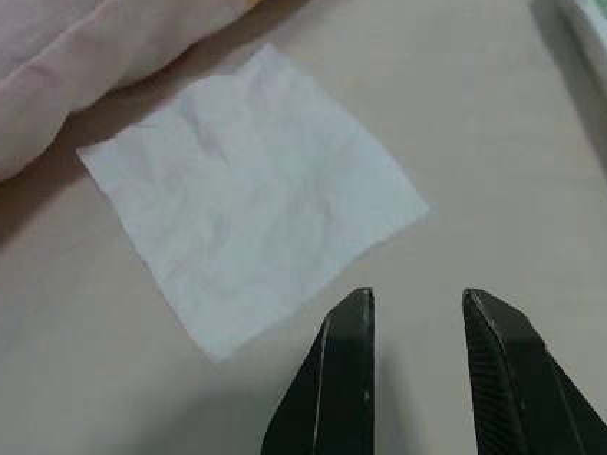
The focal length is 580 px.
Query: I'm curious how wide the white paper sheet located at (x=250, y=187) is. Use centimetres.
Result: roughly 9.9 centimetres
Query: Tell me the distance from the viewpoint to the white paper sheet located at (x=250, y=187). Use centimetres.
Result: roughly 22.6 centimetres
